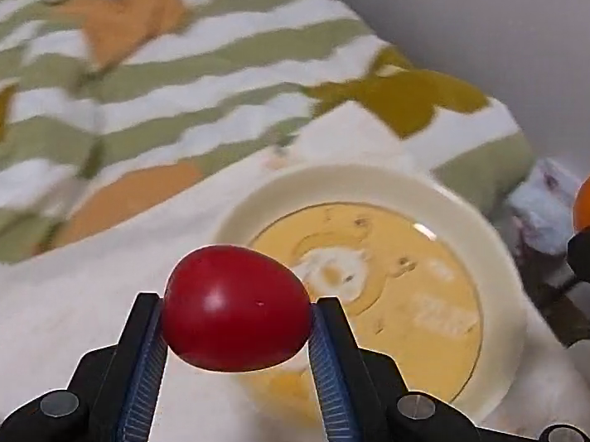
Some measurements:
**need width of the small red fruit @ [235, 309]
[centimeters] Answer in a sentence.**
The span of the small red fruit @ [235, 309] from edge to edge is 3.3 centimeters.

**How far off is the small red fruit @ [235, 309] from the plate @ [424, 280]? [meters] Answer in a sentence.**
The 3D distance between the plate @ [424, 280] and the small red fruit @ [235, 309] comes to 0.245 meters.

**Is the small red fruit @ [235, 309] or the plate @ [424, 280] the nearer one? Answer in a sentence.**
Between the small red fruit @ [235, 309] and the plate @ [424, 280], the one closer to the camera is the small red fruit.

